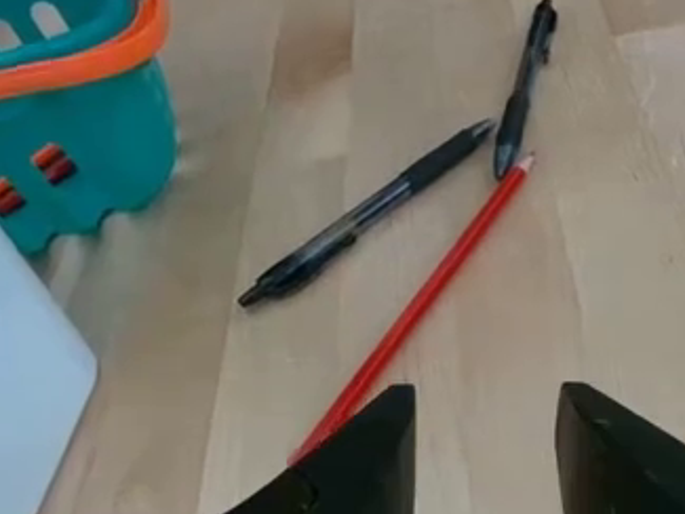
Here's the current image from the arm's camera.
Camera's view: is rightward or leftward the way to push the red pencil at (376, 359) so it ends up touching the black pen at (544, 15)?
Rightward.

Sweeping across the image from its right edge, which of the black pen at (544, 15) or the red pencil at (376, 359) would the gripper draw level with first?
The black pen.

